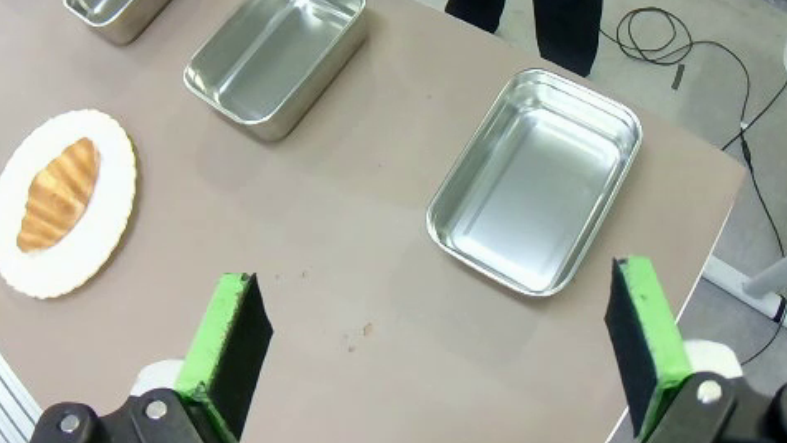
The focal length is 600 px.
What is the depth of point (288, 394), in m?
0.479
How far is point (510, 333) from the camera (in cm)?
47.8
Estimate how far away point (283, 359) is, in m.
0.492
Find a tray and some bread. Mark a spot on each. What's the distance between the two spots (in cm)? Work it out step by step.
Tray: pixel (519, 210), depth ~ 52.2 cm
Bread: pixel (60, 190), depth ~ 55.4 cm
Offset in the image plane ~ 46.9 cm
Depth offset = 55.4 - 52.2 = 3.2 cm
Total distance = sqrt(offset in the image plane**2 + depth offset**2) = sqrt(46.9**2 + 3.2**2) = 47.0 cm
